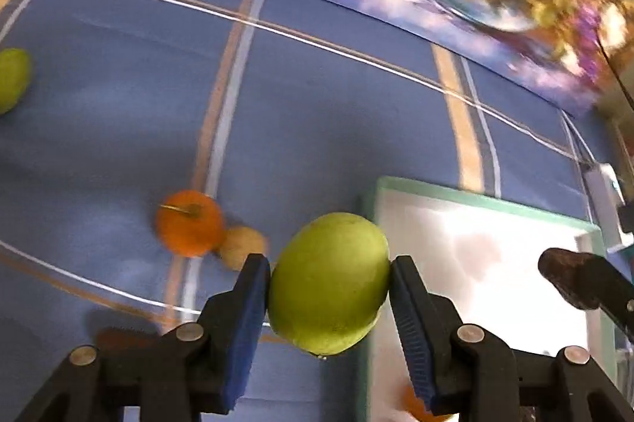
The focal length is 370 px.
Q1. Range to the blue plaid tablecloth at 81,129 in inches?
A1. approximately 7.6 inches

Q2. Ignore everything else; how wide is the smooth round green fruit at 328,284 in inches?
A2. approximately 1.4 inches

Q3. Check which of the smooth round green fruit at 328,284 and the white square tray at 474,204 is farther from the camera.
A3. the white square tray

